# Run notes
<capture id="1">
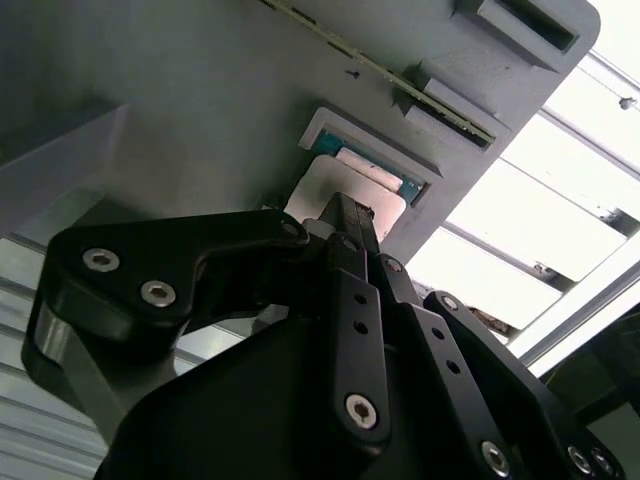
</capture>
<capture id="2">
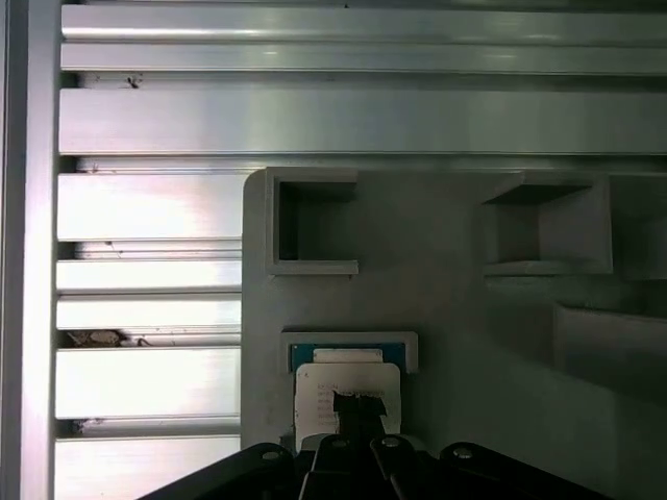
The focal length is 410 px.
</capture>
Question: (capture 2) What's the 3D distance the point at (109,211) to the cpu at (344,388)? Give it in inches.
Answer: about 5.2 in

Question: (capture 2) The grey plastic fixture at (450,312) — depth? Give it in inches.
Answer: about 7.3 in

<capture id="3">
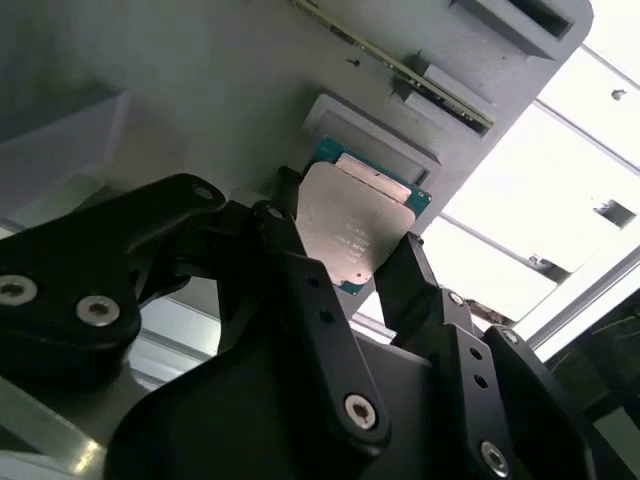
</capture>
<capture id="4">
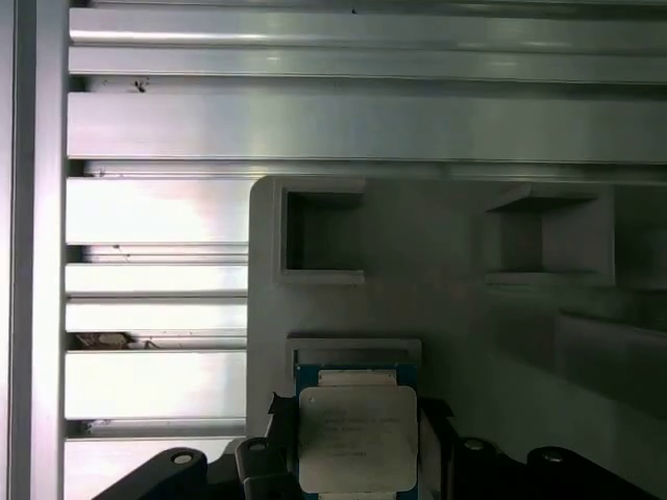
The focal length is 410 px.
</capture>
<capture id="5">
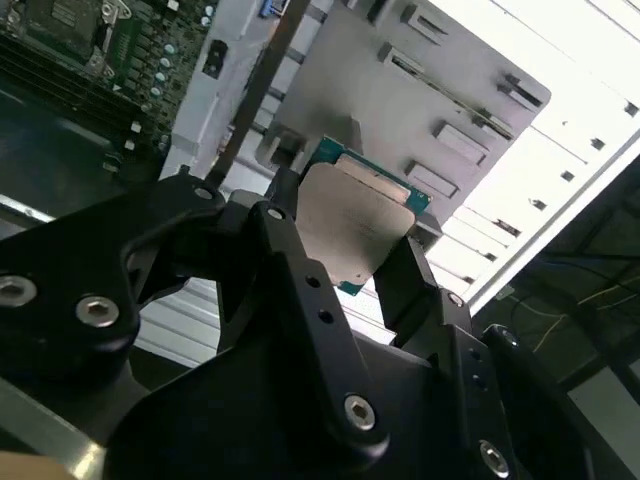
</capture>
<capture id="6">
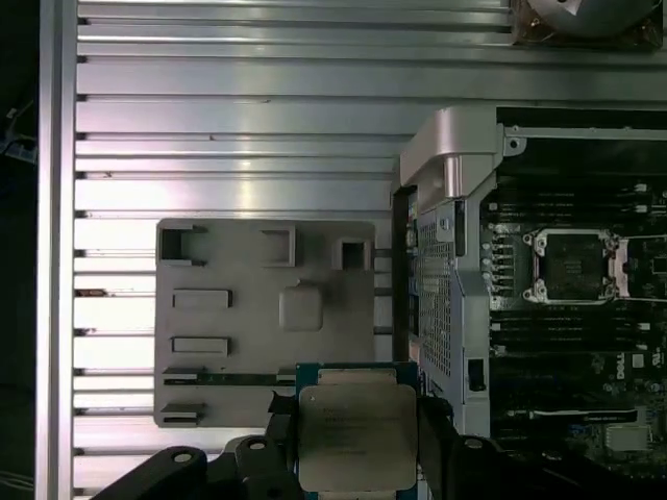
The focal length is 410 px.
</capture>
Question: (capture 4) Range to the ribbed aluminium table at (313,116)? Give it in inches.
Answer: about 7.6 in

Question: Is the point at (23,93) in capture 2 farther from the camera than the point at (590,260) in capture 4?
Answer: yep

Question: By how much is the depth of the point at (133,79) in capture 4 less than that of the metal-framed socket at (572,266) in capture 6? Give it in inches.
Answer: 8.5 in

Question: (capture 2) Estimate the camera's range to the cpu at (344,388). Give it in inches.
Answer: about 6.6 in

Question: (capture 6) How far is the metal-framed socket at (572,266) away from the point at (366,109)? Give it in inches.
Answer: about 10.3 in

